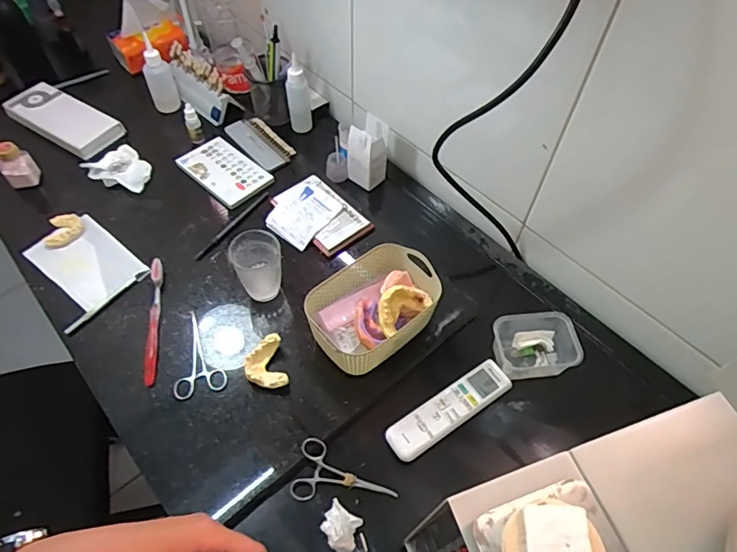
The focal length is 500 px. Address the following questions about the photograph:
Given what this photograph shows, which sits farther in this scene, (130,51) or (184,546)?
(130,51)

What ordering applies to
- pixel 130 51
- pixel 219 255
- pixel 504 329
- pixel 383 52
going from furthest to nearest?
pixel 130 51
pixel 383 52
pixel 219 255
pixel 504 329

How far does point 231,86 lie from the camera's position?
1.002 meters

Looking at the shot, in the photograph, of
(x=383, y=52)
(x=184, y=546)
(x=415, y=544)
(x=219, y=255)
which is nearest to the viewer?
(x=184, y=546)

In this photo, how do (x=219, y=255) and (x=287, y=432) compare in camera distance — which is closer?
(x=287, y=432)

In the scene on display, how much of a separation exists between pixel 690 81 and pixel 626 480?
1.273 ft

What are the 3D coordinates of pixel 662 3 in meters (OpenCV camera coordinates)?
(0.277, -0.258, 0.468)

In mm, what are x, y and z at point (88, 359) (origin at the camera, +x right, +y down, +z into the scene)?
(-373, 111, 661)

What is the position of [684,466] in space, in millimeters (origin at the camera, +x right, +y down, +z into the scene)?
(253, 153, 397)

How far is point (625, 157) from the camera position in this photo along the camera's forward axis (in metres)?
0.588

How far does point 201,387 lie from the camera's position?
25.12 inches

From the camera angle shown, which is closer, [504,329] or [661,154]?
[661,154]

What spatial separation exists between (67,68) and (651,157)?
139.3 cm

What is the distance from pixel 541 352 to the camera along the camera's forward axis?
2.268 feet

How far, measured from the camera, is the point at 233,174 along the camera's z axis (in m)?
0.860

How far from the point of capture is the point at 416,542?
20.67 inches

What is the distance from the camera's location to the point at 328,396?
0.639 meters

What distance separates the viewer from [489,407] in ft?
2.125

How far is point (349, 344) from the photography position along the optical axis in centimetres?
66.1

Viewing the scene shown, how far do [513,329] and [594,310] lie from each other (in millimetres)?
139

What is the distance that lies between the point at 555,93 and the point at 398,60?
0.514 metres

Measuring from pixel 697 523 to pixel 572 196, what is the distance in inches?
16.63

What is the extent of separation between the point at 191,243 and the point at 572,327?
0.574 m
